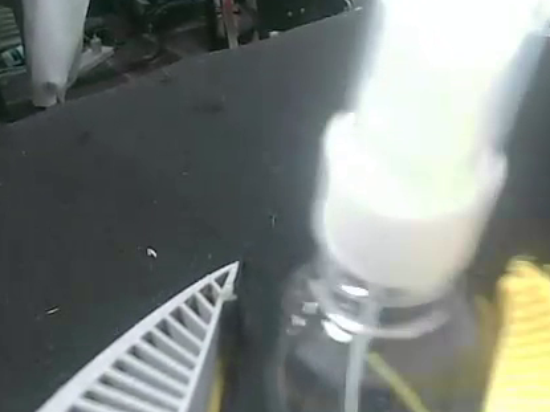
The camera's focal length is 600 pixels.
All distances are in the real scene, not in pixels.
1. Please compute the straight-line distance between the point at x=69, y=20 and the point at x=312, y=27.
Measured in 3D, the distance from the point at x=69, y=20 to the point at x=312, y=27 is 123.7 cm.
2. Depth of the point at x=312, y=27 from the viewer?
The estimated depth of the point at x=312, y=27 from the camera is 45.9 cm.
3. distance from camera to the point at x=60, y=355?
Measured from the camera, the point at x=60, y=355 is 22.0 cm away.
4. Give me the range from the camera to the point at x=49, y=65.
Relative to the camera, the point at x=49, y=65 sits at a depth of 157.2 cm.
